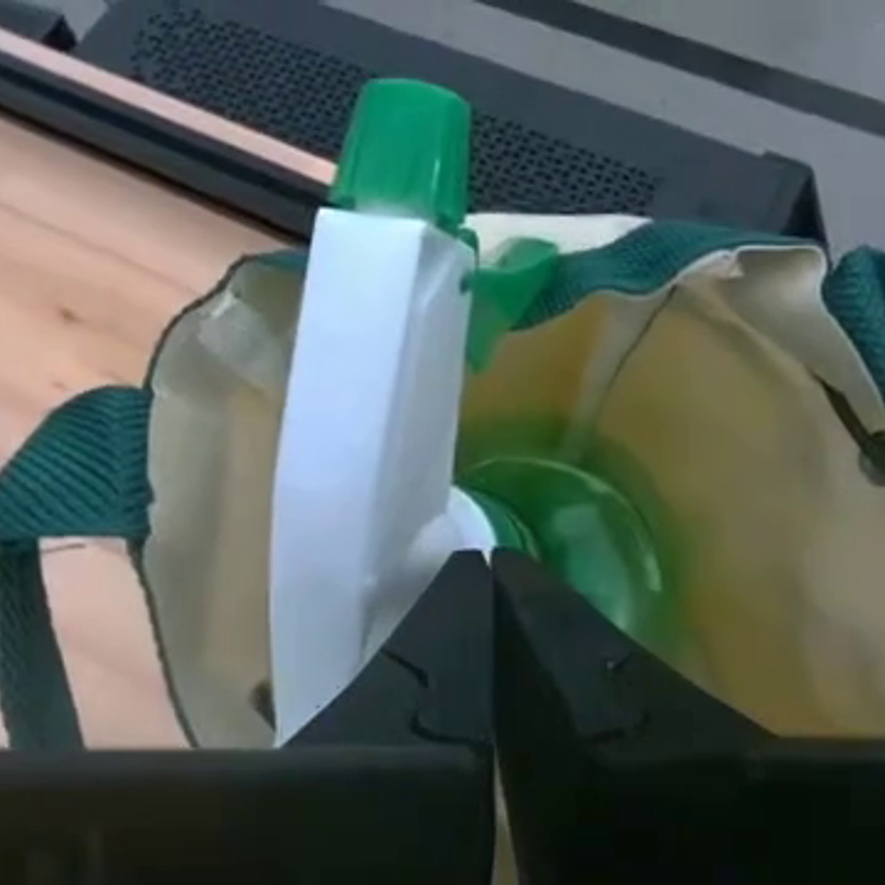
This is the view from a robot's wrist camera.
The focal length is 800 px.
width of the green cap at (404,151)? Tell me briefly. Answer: The estimated width of the green cap at (404,151) is 1.8 centimetres.
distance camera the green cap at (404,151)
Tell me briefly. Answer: The green cap at (404,151) is at a depth of 11.4 centimetres.
